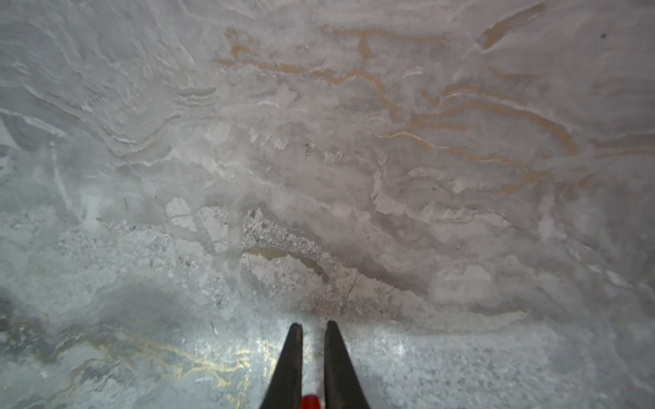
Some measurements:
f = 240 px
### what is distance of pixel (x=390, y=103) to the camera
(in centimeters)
9

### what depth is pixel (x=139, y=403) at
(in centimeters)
12

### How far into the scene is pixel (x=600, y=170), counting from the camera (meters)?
0.09

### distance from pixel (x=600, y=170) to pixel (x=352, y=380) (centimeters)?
11

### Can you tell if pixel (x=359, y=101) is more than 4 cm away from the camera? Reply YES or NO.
YES

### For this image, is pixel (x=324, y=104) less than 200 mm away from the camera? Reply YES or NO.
YES

